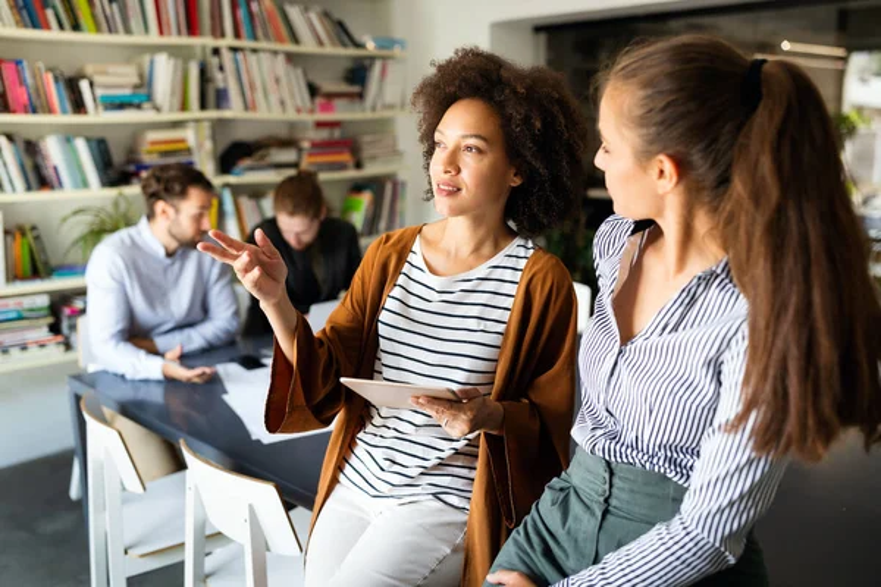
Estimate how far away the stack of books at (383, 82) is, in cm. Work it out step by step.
Endpoints: (383, 59), (383, 109)
Physical span ≈ 30.0 cm
Span in pixels = 109 − 59 = 50 px
Focal length ≈ 810 px
Depth = focal length × physical span / span in pixels = 810 × 30.0 / 50 = 486.0 cm
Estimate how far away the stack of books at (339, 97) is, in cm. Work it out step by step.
Endpoints: (313, 98), (362, 96)
Physical span ≈ 28.0 cm
Span in pixels = √((362 − 313)² + (98 − 96)²) = 49 px
Depth = focal length × physical span / span in pixels = 810 × 28.0 / 49 = 462.9 cm
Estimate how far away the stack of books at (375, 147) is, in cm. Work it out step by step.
Endpoints: (356, 152), (400, 152)
Physical span ≈ 26.7 cm
Span in pixels = 400 − 356 = 44 px
Depth = focal length × physical span / span in pixels = 810 × 26.7 / 44 = 491.5 cm
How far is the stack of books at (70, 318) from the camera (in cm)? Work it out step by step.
Endpoints: (78, 295), (70, 348)
Physical span ≈ 24.5 cm
Span in pixels = √((78 − 70)² + (348 − 295)²) = 54 px
Depth = focal length × physical span / span in pixels = 810 × 24.5 / 54 = 367.5 cm
